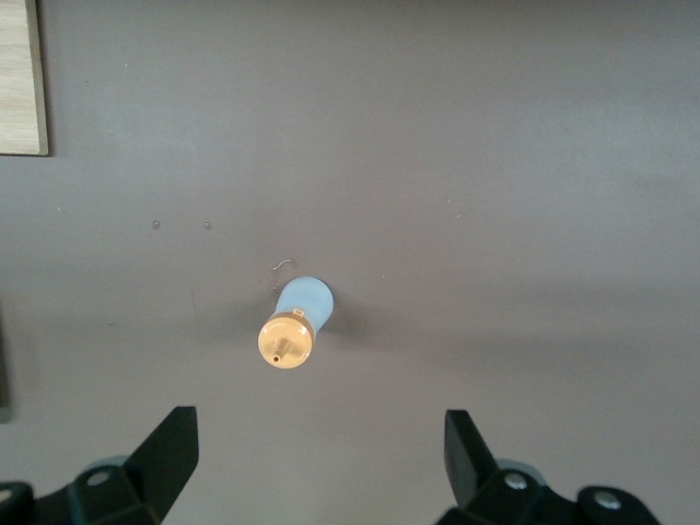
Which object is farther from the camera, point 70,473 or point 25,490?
point 70,473

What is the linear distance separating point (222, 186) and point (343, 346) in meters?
0.265

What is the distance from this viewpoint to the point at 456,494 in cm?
12.9

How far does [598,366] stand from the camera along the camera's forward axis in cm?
57.3

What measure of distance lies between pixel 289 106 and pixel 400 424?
0.453m

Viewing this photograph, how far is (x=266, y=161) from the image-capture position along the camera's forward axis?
0.538 metres

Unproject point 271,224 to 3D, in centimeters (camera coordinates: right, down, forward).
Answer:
(-10.5, -5.1, 55.1)

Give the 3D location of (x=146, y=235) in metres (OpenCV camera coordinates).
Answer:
(-0.274, -0.038, 0.559)

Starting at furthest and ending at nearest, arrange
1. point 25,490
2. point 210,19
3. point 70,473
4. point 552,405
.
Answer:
point 70,473 → point 552,405 → point 210,19 → point 25,490

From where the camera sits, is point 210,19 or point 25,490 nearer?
point 25,490

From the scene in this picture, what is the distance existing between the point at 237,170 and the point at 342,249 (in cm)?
16.9

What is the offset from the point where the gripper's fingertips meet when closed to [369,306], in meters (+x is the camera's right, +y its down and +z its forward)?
(0.033, -0.003, 0.403)

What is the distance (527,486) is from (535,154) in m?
0.503

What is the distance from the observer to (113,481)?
0.101m

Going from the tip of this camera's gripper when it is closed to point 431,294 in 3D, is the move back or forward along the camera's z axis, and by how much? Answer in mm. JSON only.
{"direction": "forward", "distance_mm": 398}

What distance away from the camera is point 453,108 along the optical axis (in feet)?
1.711

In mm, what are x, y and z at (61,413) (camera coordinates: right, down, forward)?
(-421, 217, 607)

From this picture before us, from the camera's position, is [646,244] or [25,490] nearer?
[25,490]

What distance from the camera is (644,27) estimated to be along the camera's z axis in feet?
1.642

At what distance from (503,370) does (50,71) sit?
70.3 cm

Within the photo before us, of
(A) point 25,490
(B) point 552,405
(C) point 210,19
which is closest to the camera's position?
(A) point 25,490

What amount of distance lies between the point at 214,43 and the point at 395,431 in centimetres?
56.4

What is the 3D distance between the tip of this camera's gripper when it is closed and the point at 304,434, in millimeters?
478

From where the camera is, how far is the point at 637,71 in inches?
20.02

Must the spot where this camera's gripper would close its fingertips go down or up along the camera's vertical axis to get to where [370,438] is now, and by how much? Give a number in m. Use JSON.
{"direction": "down", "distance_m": 0.187}

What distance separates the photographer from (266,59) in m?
0.517

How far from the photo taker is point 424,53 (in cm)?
51.1
